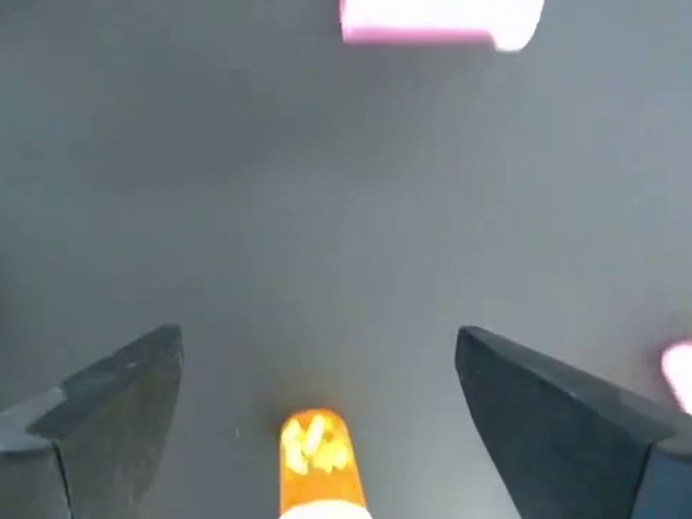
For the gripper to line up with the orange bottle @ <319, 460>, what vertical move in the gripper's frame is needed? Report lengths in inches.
down: 4.5 inches
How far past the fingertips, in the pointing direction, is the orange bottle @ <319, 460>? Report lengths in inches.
around 3.4 inches
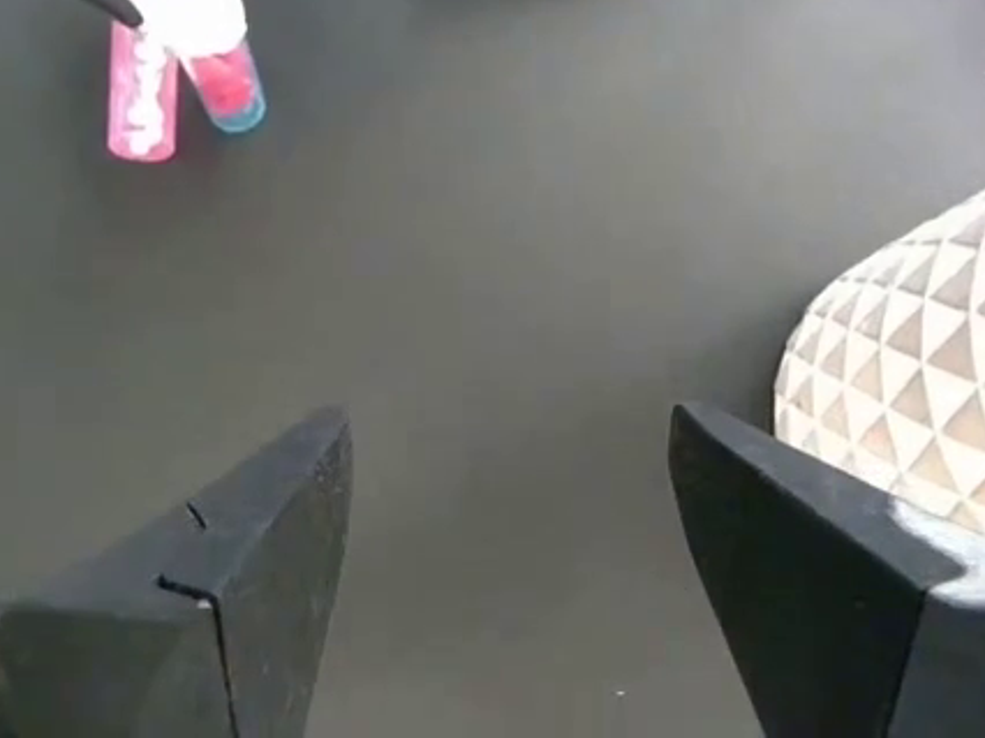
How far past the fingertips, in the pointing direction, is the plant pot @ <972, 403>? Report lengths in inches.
around 2.3 inches
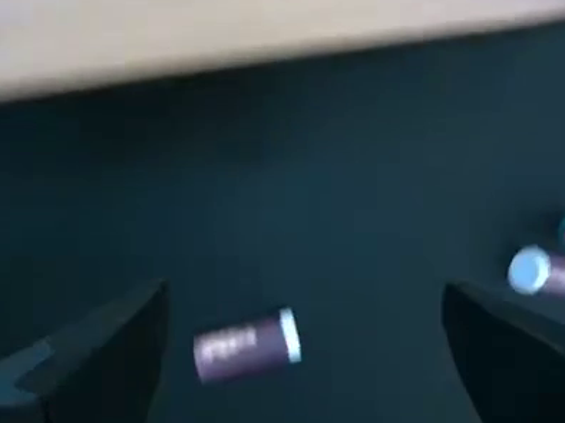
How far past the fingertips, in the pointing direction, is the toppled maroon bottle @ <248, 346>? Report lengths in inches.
around 5.6 inches
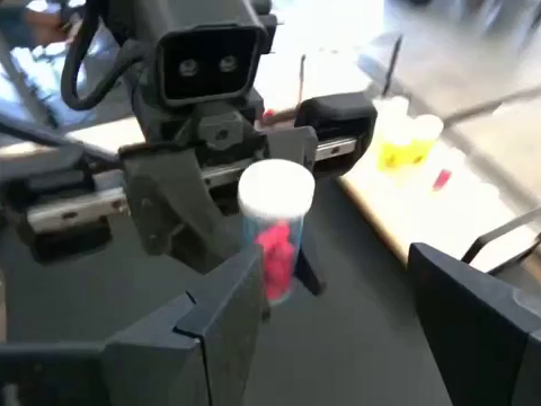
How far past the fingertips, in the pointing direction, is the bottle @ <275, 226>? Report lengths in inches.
around 0.9 inches
